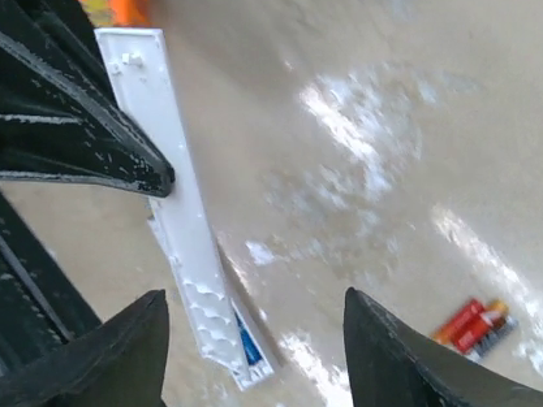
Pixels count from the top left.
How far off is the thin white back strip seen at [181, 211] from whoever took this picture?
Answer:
17.8cm
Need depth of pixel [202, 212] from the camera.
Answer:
17.5cm
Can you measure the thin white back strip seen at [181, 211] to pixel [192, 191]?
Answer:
1.0cm
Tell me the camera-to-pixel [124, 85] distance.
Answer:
16.2cm
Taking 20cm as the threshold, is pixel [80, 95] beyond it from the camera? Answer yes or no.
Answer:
no
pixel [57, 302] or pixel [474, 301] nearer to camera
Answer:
pixel [474, 301]
